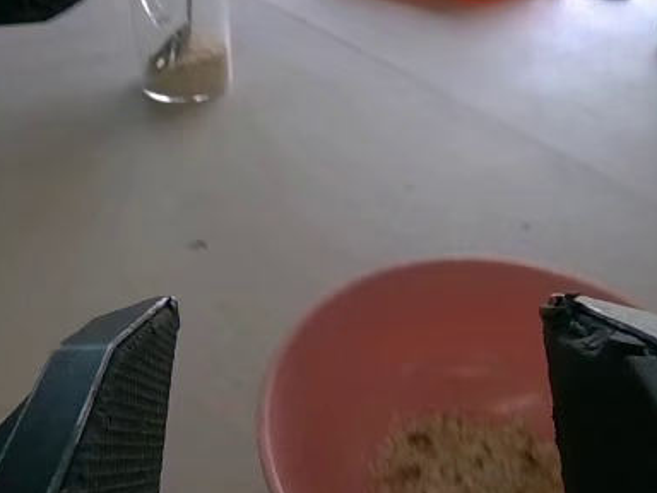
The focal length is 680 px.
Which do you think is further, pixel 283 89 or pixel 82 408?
pixel 283 89

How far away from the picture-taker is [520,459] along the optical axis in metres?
0.200

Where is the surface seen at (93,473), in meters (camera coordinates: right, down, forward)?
(-0.023, 0.022, 0.064)

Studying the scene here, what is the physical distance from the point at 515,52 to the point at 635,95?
9.5 centimetres

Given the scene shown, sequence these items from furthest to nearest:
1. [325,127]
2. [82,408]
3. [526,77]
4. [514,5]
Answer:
[514,5] > [526,77] > [325,127] > [82,408]

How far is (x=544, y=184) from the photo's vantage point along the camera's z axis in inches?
14.30

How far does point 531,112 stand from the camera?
0.435 metres

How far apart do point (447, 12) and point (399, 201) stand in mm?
310

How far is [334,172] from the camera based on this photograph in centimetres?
36.1

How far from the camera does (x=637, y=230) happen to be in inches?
13.10

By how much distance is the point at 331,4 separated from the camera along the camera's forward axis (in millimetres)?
591

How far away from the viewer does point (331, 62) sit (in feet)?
1.583

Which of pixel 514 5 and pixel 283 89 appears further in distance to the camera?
pixel 514 5

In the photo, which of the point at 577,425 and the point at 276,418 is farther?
the point at 276,418

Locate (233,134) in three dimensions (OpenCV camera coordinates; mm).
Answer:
(-54, -63, 393)

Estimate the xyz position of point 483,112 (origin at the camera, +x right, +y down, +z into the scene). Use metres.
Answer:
(0.096, -0.082, 0.428)

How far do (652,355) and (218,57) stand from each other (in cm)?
39.2

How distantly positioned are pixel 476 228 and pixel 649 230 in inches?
3.38

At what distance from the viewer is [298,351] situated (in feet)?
0.648

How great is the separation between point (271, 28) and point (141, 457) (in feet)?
1.613

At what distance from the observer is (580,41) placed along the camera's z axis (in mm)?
550

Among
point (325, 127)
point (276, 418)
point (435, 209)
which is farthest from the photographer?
point (325, 127)

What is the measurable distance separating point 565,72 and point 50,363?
1.598 feet
